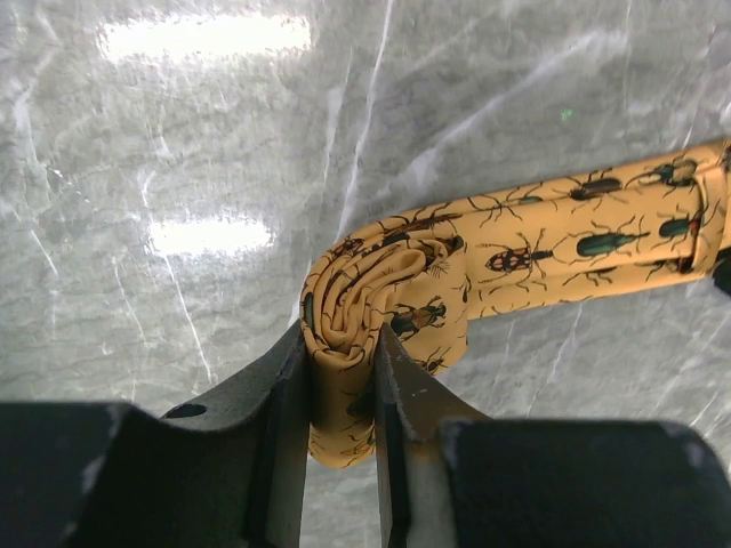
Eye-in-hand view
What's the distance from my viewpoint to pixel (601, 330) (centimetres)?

22.2cm

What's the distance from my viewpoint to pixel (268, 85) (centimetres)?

16.6cm

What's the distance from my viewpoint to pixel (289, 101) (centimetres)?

16.9cm

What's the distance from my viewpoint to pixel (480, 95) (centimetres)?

17.4cm

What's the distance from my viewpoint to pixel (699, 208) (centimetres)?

18.5cm

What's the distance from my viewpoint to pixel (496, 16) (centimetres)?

16.3cm

